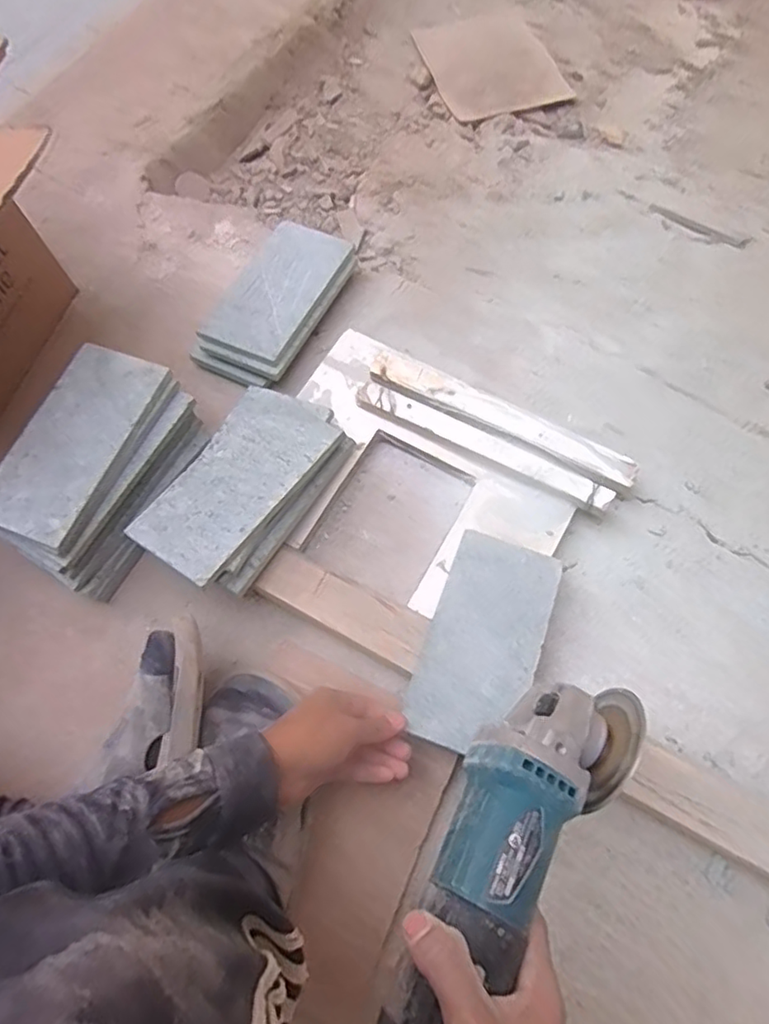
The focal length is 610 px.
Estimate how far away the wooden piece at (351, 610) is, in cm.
57.4
